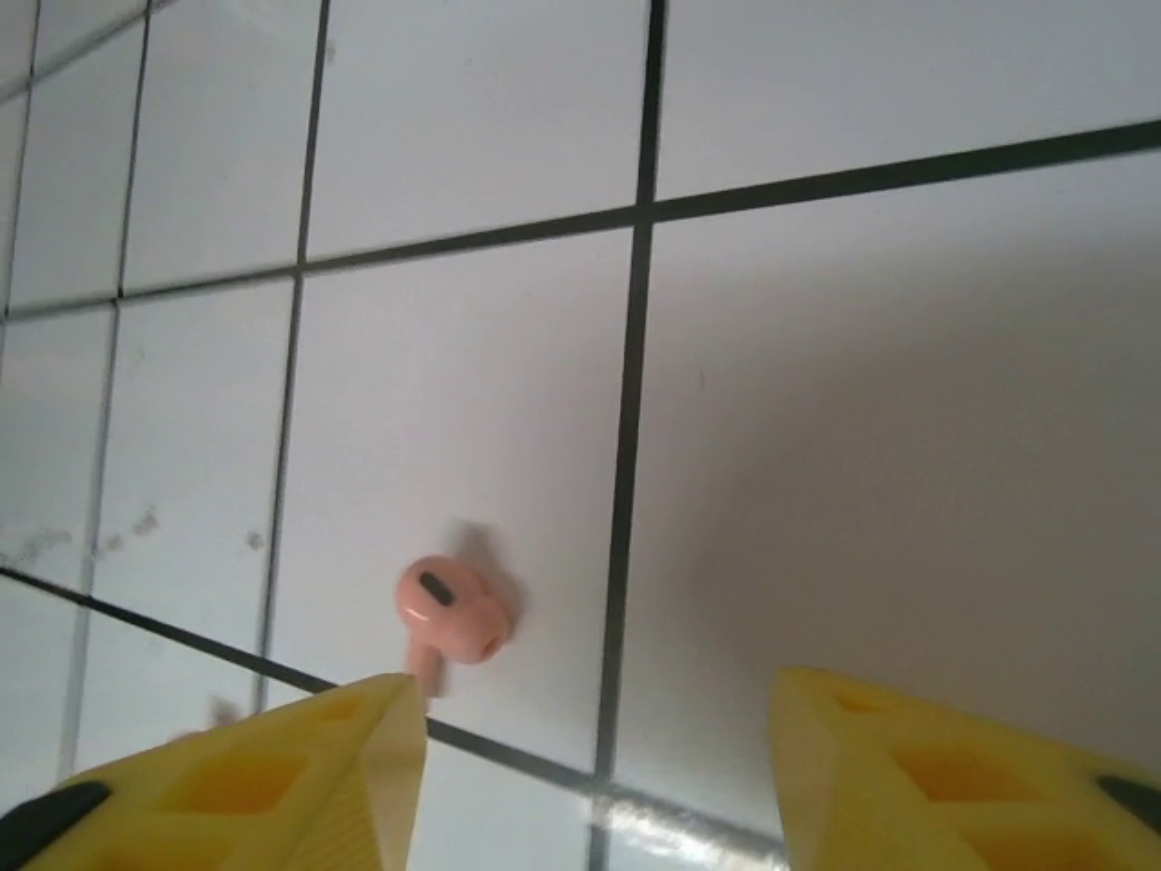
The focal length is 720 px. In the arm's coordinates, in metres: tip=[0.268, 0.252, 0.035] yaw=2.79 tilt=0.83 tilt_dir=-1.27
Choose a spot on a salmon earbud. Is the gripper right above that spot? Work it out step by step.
Salmon earbud: at (448, 608)
Where the gripper would land: (688, 677)
Gap right in the image ≈ -0.042 m
Gap up in the image ≈ 0.011 m
Image right, in the arm's axes = (cos(yaw), sin(yaw)) = (cos(2.79), sin(2.79)) = (-0.939, 0.344)
Image up, in the arm's axes = (-sin(yaw), cos(yaw)) = (-0.344, -0.939)
Move = gap right * image right + gap up * image up = -0.042 * (-0.939, 0.344) + 0.011 * (-0.344, -0.939) = (0.036, -0.025) m
Goal = tip + move = (0.268, 0.252) + (0.036, -0.025) = (0.304, 0.227) m
Length of the move = sqrt(0.036^2 + (-0.025)^2) = 0.044 m
Lined up (within 0.02 m)? 0.044 >= 0.02, so no
